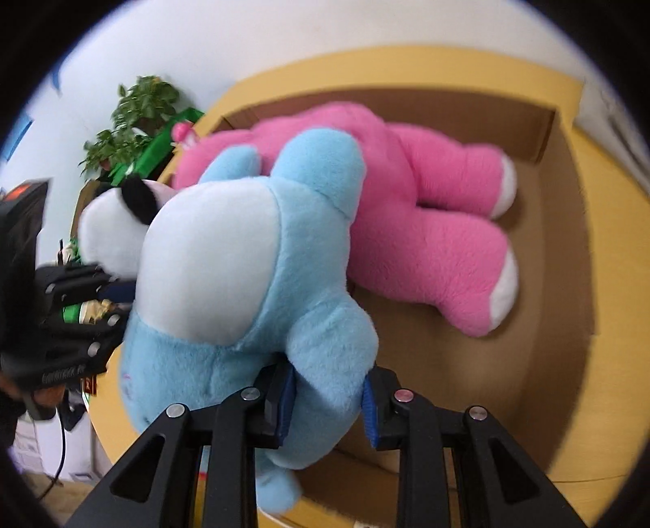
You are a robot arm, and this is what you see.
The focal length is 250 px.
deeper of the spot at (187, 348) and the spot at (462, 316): the spot at (462, 316)
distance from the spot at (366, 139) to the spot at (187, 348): 0.16 m
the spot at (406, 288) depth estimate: 0.16 m
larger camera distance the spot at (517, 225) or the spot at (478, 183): the spot at (517, 225)
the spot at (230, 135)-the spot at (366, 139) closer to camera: the spot at (366, 139)
